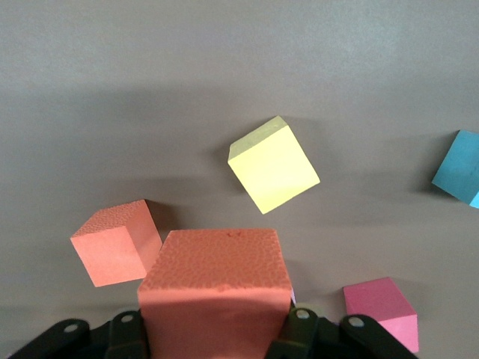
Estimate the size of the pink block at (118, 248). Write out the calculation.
Real size ~ 8.4 cm
Opposite edges: (103, 209), (131, 279)
Apparent size = sqrt((131 - 103)**2 + (279 - 209)**2) = 75 px
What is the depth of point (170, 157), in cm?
30.9
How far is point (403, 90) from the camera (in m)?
0.281
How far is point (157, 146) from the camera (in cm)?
30.5
